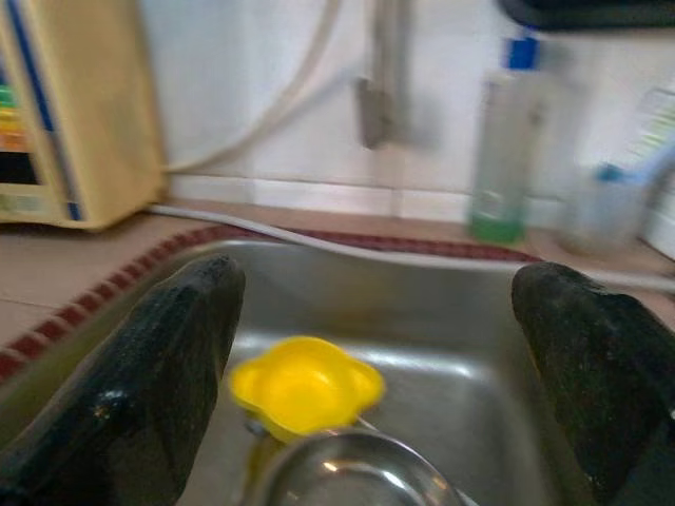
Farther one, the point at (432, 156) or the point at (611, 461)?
point at (432, 156)
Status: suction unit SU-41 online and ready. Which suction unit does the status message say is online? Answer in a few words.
SU-41
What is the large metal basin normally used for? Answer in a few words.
Washing dishes
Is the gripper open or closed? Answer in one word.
Open
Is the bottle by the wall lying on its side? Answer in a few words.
No, it's upright
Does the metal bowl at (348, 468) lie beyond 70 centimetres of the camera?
No
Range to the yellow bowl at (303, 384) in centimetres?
44.3
